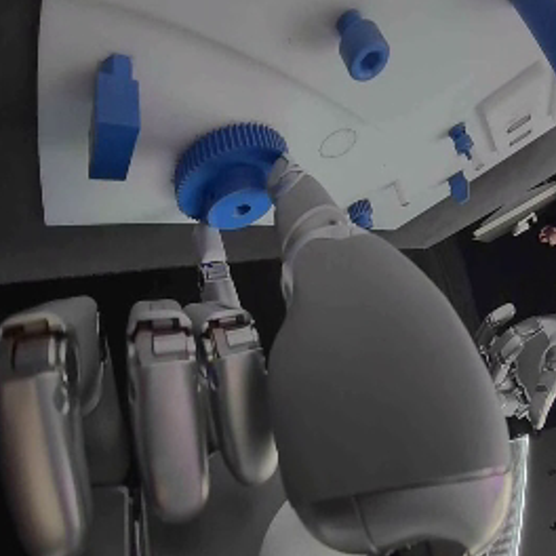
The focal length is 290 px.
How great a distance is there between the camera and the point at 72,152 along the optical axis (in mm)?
92

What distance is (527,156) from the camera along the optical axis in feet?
0.939

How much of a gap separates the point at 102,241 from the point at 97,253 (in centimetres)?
1.6

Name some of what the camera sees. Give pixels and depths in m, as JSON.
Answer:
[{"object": "gear", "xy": [226, 175], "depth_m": 0.122}]

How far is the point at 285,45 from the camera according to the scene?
7.5cm

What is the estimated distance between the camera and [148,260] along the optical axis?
21.1 centimetres

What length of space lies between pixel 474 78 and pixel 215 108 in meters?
0.144

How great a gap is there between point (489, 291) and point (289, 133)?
2932 mm

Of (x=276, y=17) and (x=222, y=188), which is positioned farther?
(x=222, y=188)

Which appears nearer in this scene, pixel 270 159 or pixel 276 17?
pixel 276 17

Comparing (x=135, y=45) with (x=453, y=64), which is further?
(x=453, y=64)

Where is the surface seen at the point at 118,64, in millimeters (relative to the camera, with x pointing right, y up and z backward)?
(-47, 50, -67)

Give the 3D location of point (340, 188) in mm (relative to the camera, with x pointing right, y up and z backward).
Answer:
(47, 54, -207)

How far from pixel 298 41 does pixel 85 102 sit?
0.073 metres

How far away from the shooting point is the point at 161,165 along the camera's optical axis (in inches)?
4.72

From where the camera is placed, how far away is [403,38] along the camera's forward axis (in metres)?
0.082

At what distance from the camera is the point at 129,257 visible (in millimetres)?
195

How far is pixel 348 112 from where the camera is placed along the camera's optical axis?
12.9cm
